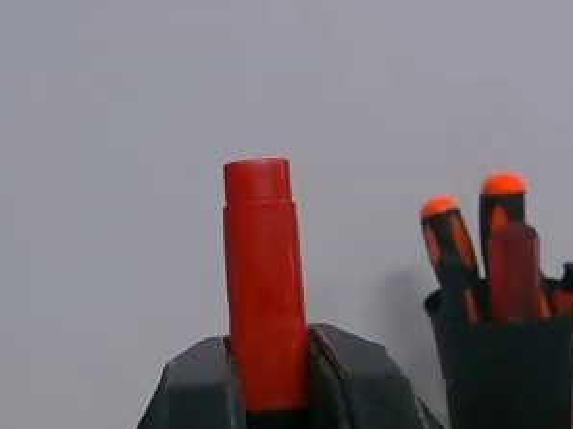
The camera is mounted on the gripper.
Which one is closer to the lens, the surface at <439, 326> or the surface at <214, 145>, in this image? Answer in a sentence. Looking at the surface at <439, 326> and the surface at <214, 145>, what sits nearer the lens is the surface at <439, 326>.
How much distance lies between the surface at <272, 241> and the surface at <466, 399>, point to point (centimeters)? A rough figure will do. Answer in a sentence. As the crow flies, the surface at <272, 241> to the surface at <466, 399> is 37 cm.
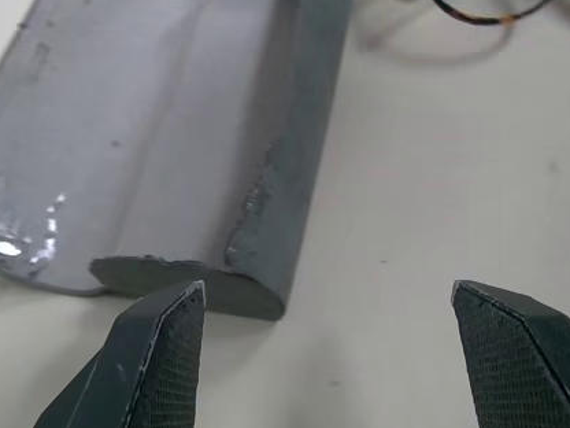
How much distance lies between the surface at <200, 36> and the surface at <100, 0>, point to point (centimeters)? A rough figure will do. Answer in a sentence. As the crow flies, the surface at <200, 36> to the surface at <100, 0> is 5 cm.
